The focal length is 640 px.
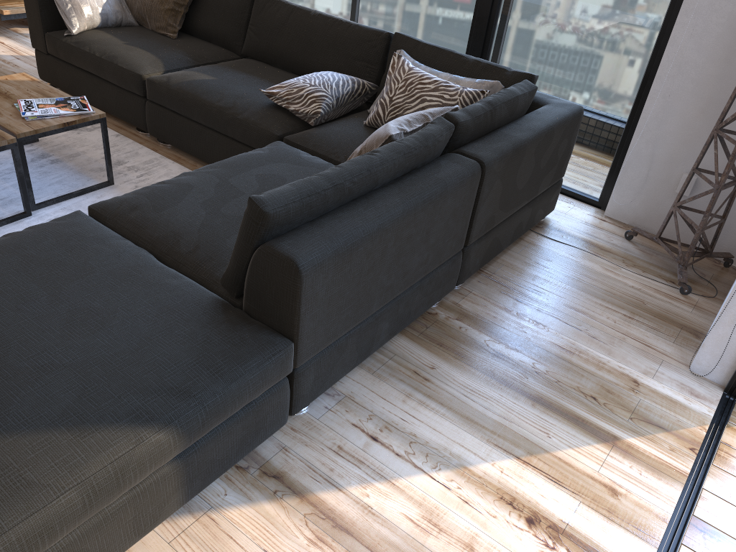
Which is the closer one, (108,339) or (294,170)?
(108,339)

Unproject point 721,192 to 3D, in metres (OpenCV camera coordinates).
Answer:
(1.65, -0.44, 2.97)

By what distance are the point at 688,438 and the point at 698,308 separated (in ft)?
2.76

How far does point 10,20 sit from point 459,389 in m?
4.82

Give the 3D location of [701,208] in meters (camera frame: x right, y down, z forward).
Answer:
(1.60, -0.37, 3.05)

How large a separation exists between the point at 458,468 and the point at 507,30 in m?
2.45

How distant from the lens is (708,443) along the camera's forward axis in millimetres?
2107

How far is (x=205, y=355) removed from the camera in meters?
1.60

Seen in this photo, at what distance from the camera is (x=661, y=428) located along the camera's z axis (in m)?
2.10

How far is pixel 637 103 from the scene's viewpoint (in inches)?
122

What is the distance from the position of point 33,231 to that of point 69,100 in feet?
3.72

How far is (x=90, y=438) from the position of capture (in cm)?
135

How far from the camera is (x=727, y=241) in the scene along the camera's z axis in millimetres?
3041

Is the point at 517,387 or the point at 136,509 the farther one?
the point at 517,387

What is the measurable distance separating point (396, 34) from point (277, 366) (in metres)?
2.12

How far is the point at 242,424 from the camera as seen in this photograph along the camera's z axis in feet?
5.48

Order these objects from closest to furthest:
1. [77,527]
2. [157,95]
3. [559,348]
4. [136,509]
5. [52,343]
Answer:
[77,527] → [136,509] → [52,343] → [559,348] → [157,95]

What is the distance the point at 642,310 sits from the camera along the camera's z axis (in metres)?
2.66

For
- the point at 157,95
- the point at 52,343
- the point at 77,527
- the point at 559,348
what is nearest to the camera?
the point at 77,527

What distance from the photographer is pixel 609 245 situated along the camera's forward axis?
3.09 m

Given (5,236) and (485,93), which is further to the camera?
(485,93)

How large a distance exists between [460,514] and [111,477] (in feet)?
2.99

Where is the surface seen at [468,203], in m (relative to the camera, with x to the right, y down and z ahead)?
(0.36, -0.30, 2.29)
